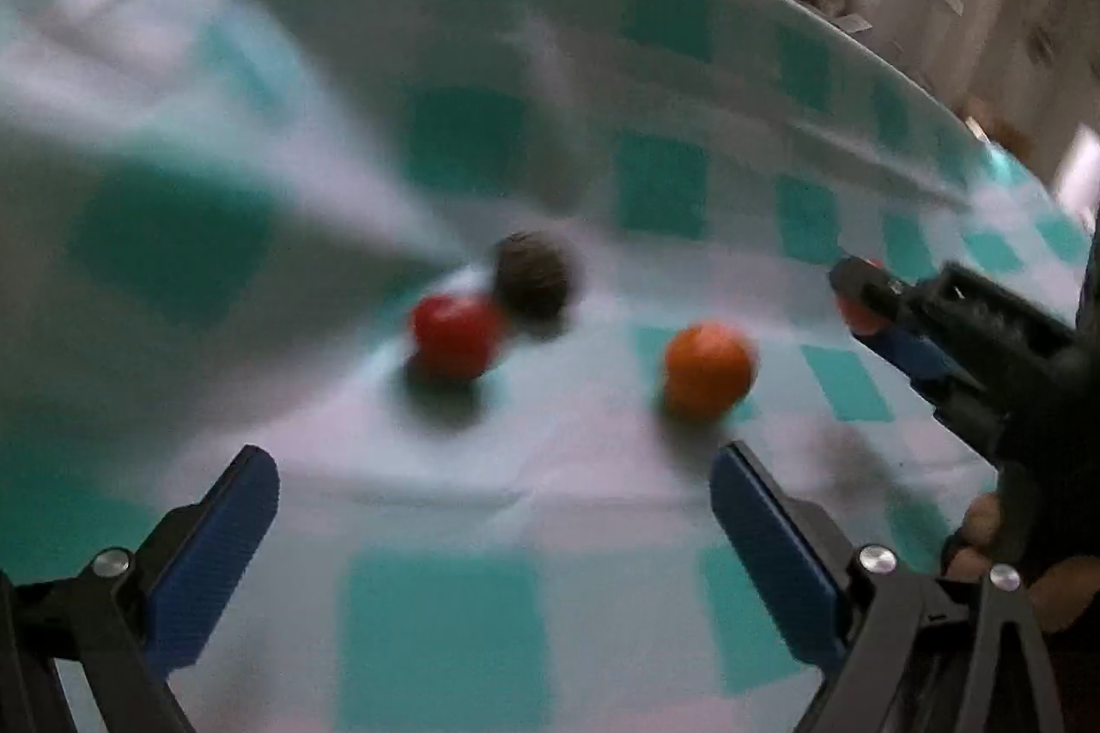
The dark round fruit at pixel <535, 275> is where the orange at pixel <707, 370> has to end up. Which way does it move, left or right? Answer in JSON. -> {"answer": "left"}
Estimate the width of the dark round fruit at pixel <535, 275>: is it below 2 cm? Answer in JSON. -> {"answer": false}
